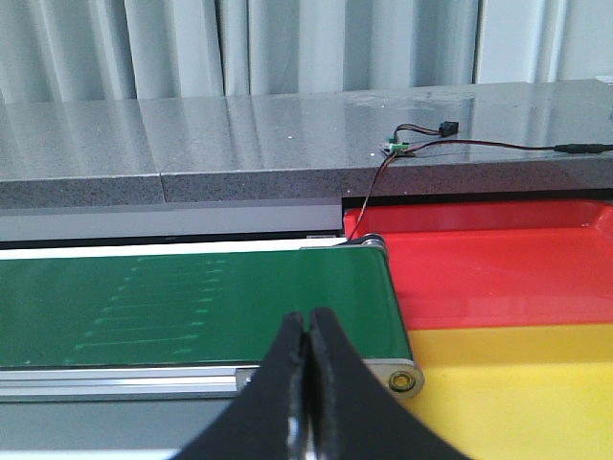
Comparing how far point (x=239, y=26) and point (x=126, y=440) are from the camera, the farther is point (x=239, y=26).
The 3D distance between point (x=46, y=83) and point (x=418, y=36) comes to 0.985 metres.
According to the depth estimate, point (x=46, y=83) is 1.288 metres from the camera.
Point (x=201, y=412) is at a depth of 0.311 metres.
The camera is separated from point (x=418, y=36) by 1.140 metres.
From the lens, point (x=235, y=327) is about 0.328 metres away.
